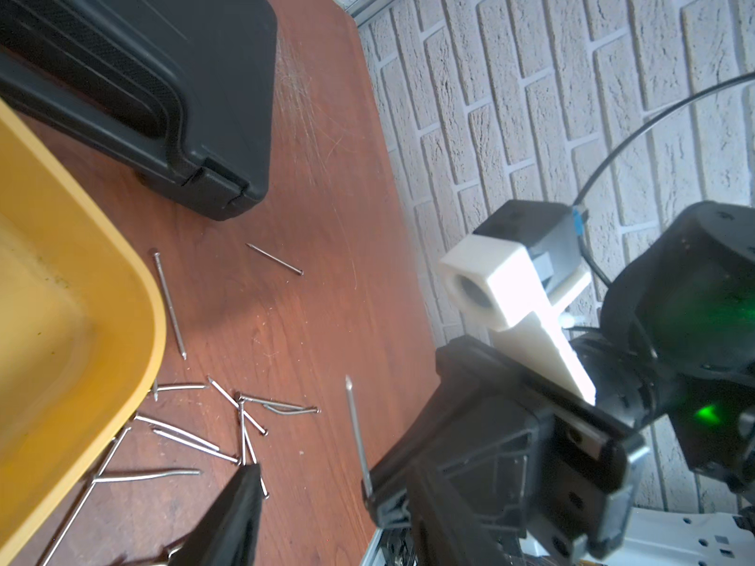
what move, relative to the hand itself, reaches the black case at (148, 77)
a) 0.11 meters to the right, then 0.11 meters down, then 0.15 meters forward
b) 0.11 meters to the left, then 0.11 meters down, then 0.15 meters forward
c) 0.11 meters to the right, then 0.11 meters up, then 0.15 meters forward
d) 0.11 meters to the left, then 0.11 meters up, then 0.15 meters forward
d
Camera view: the shallow yellow plastic storage box at (29, 323) left or right of the gripper?
a) left
b) right
a
How far away along the pointing direction is the shallow yellow plastic storage box at (29, 323) from the gripper fingertips?
a) 0.21 meters
b) 0.08 meters
c) 0.05 meters
d) 0.13 meters
b
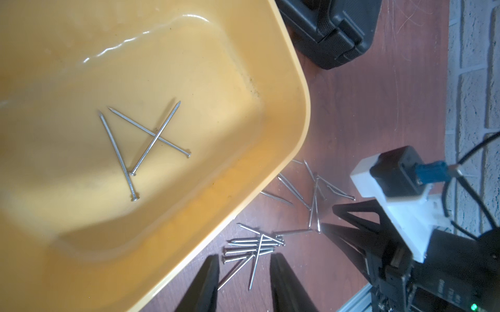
what move, relative to the hand itself, reaches the black case at (334, 26)
a) 0.09 meters to the left, then 0.12 meters down, then 0.15 meters forward
b) 0.09 meters to the right, then 0.12 meters down, then 0.15 meters forward
c) 0.09 meters to the left, then 0.12 meters up, then 0.15 meters forward
d) 0.09 meters to the right, then 0.12 meters up, then 0.15 meters forward
d
Camera view: the shallow yellow plastic storage box at (94, 249) left or right of the gripper?
a) left
b) right
a
How far away along the pointing direction is the nail at (132, 191) from the gripper fingertips?
a) 0.07 meters
b) 0.03 meters
a
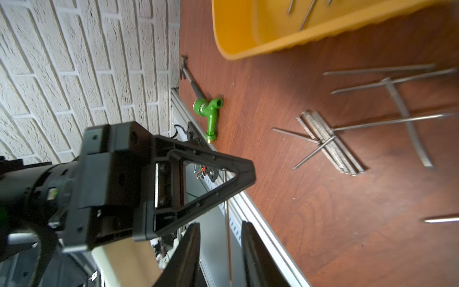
Camera view: the green hose fitting at (206, 109) left or right of the gripper?
a) left
b) right
a
How far away along the pointing direction is the green hose fitting at (206, 109) from the gripper fingertips?
a) 0.29 meters
b) 0.42 meters
a
